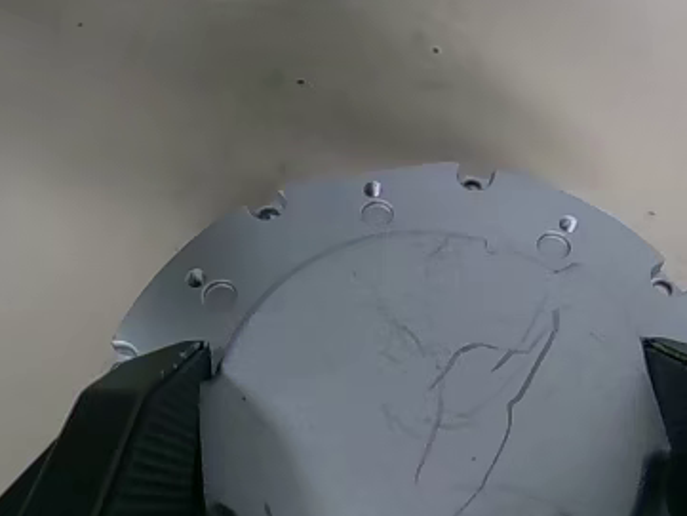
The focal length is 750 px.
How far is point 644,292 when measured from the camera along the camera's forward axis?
0.343 feet

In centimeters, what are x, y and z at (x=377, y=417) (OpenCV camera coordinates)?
(0.4, 2.0, 9.1)

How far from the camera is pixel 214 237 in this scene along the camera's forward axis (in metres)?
0.109

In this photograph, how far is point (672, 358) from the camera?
90 millimetres

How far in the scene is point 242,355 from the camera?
0.097 metres

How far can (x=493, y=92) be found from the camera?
17.3cm

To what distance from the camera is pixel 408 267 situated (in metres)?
0.102

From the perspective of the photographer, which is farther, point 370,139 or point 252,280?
point 370,139

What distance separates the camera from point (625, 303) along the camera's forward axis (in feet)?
0.338

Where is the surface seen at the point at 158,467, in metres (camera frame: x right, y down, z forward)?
(-0.019, 0.021, 0.075)

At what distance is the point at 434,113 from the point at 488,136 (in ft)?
0.043

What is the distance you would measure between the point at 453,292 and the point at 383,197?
0.063 feet

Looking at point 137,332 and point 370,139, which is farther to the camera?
point 370,139

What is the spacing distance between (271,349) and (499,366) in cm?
2.9

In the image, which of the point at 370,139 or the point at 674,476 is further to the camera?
the point at 370,139

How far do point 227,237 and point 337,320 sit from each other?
0.022m

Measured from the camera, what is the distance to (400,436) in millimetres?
90

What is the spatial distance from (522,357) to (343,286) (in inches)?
0.98

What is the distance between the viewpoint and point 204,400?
94 mm

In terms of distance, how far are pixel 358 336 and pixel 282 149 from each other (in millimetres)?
76

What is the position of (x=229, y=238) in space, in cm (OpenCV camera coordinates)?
(-1.7, -0.3, 10.9)
